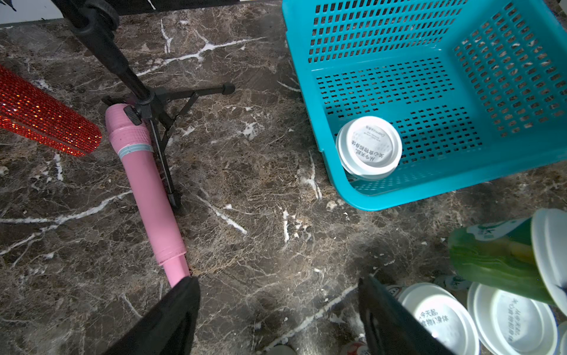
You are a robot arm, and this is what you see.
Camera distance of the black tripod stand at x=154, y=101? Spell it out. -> Two hundred twenty-two millimetres.
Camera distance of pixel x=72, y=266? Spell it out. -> Two hundred forty-two millimetres.
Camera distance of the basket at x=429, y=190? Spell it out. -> One hundred eighty-six millimetres.
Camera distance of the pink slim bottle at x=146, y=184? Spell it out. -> Two hundred forty-one millimetres.
